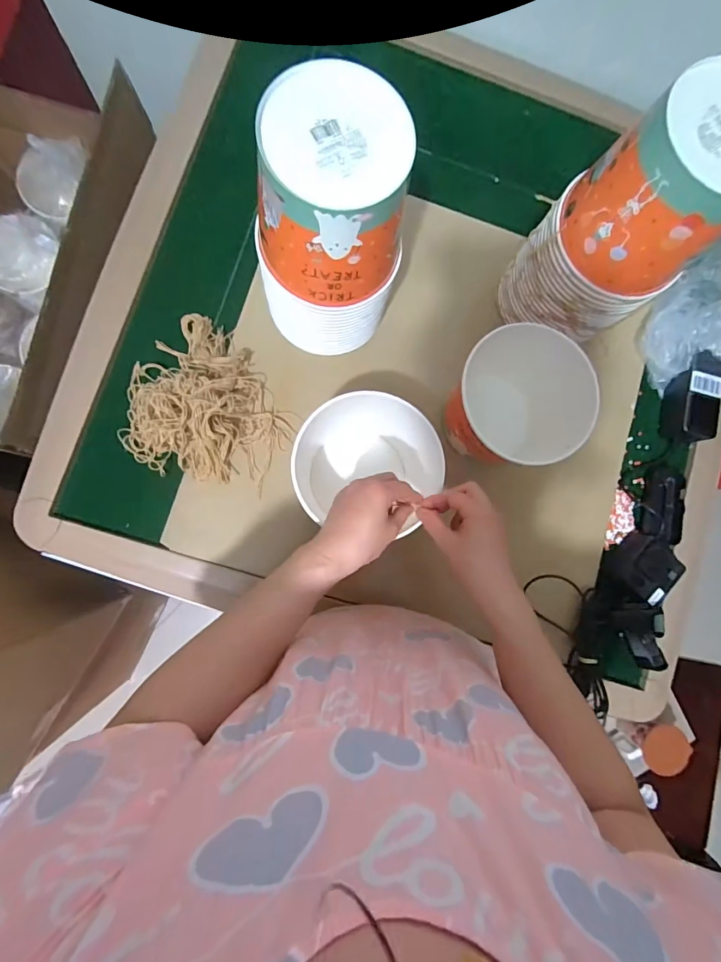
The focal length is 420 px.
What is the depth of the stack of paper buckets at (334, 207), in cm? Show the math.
Edges: (331, 58), (331, 357)
Physical span ≈ 33.1 cm
Apparent span = 357 − 58 = 299 px
Distance from the camera = focal length × physical span / apparent span = 420 × 33.1 / 299 = 46.5 cm
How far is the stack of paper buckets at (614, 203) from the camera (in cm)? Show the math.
Edges: (500, 315), (720, 101)
Physical span ≈ 35.0 cm
Apparent span = √((720 − 500)² + (315 − 101)²) = 307 px
Distance from the camera = focal length × physical span / apparent span = 420 × 35.0 / 307 = 47.9 cm
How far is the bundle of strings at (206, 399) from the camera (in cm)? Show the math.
Edges: (134, 365), (267, 471)
Physical span ≈ 21.9 cm
Apparent span = √((267 − 134)² + (471 − 365)²) = 170 px
Distance from the camera = focal length × physical span / apparent span = 420 × 21.9 / 170 = 54.1 cm
